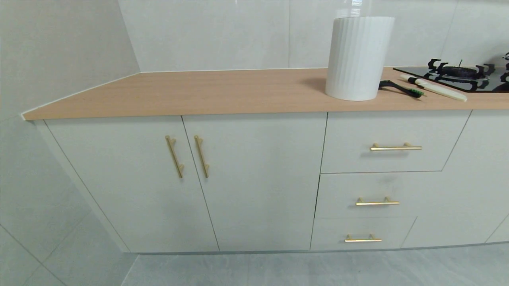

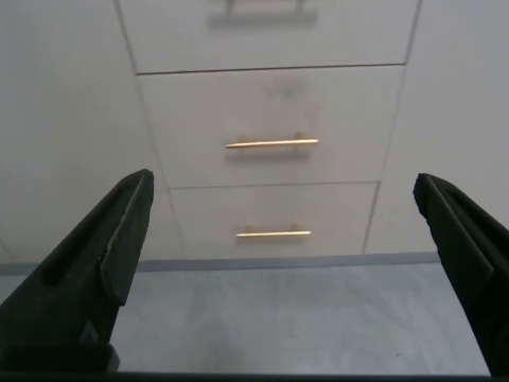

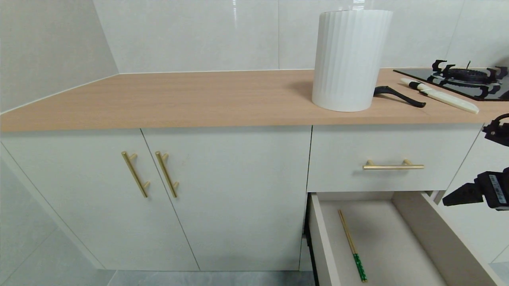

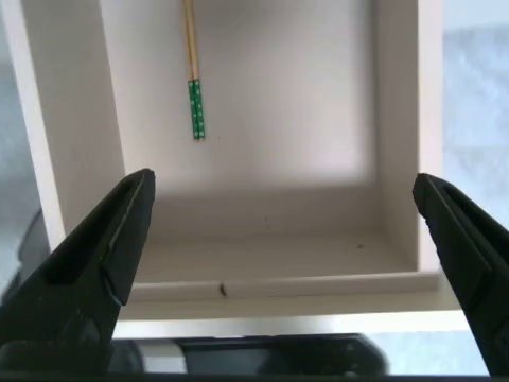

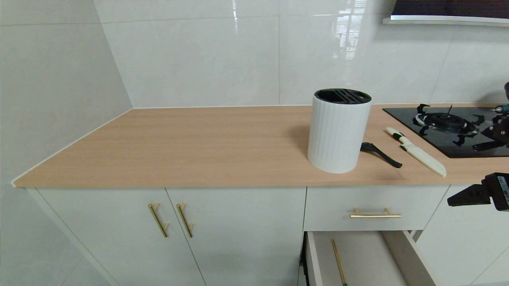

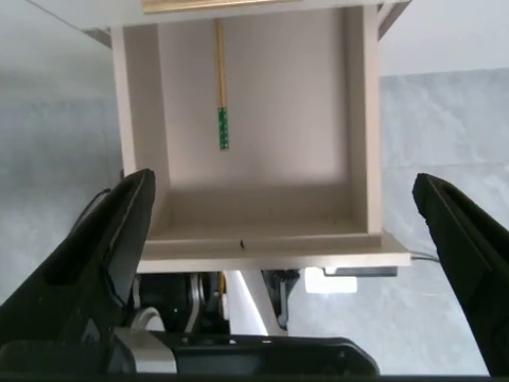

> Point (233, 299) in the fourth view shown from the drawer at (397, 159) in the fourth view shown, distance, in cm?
21.0
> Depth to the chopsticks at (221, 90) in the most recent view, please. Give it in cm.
61.1
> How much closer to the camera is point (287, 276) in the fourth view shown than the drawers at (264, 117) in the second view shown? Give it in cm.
27.3
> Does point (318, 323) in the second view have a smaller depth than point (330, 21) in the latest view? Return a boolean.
False
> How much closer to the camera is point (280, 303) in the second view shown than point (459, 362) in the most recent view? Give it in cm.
18.1
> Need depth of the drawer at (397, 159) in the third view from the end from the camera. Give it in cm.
34.8
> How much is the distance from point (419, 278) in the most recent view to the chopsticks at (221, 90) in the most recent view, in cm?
76.5
